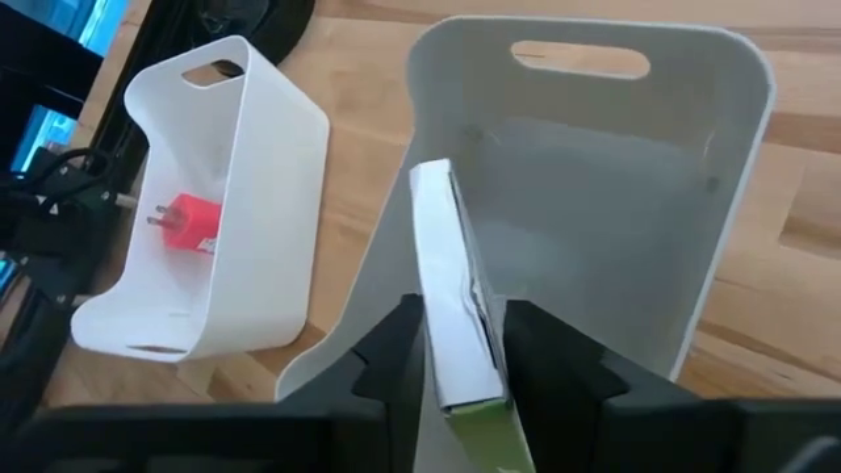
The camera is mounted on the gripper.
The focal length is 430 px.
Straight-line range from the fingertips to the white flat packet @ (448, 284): 0.013 meters.
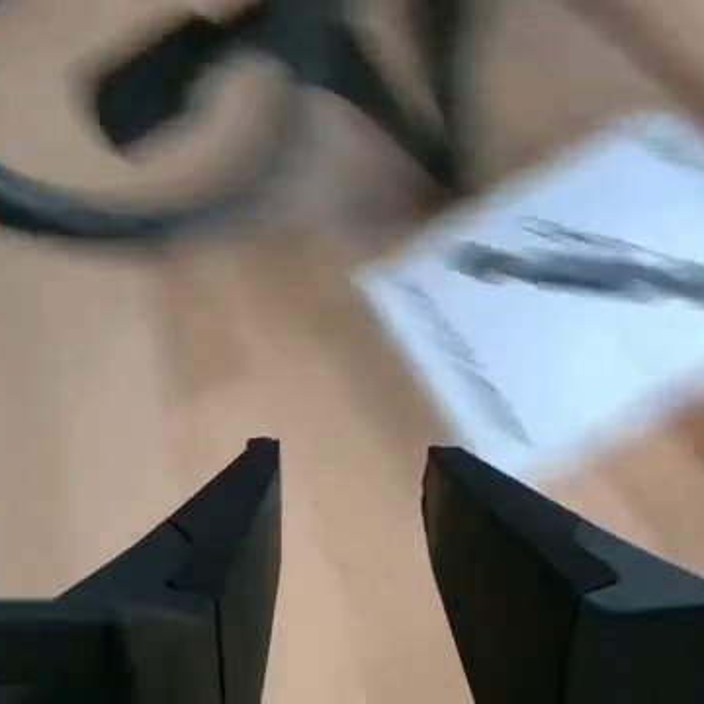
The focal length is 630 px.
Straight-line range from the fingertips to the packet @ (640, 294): 0.140 meters.
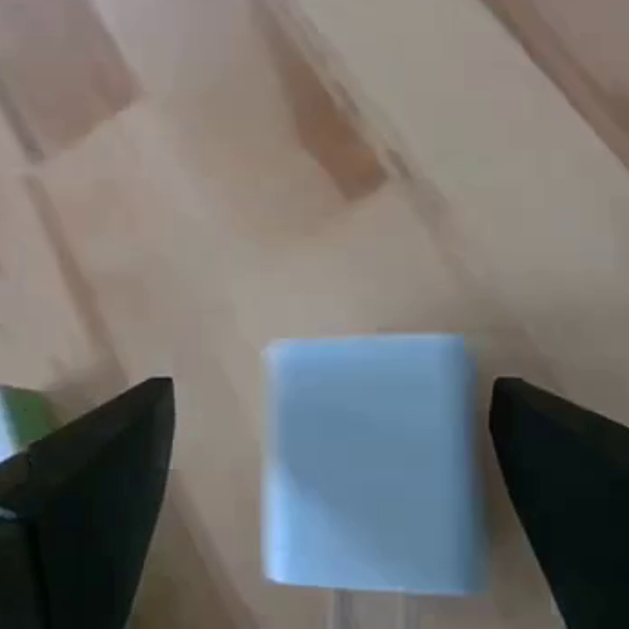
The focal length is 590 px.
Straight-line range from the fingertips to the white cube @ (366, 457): 0.010 meters.
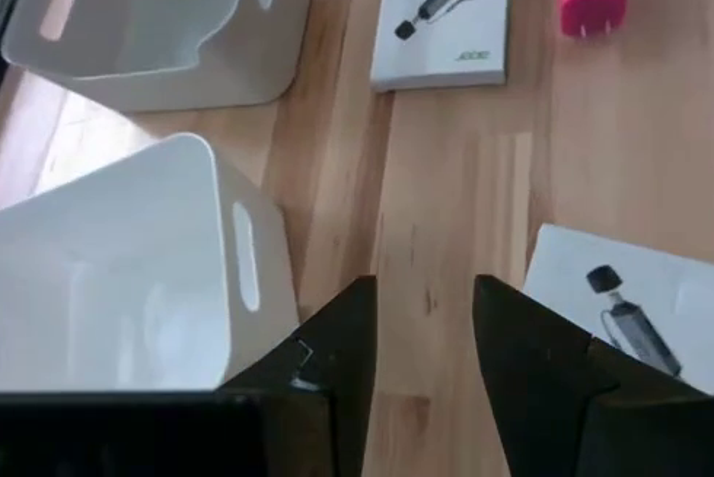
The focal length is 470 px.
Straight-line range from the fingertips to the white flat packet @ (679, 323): 0.166 meters.
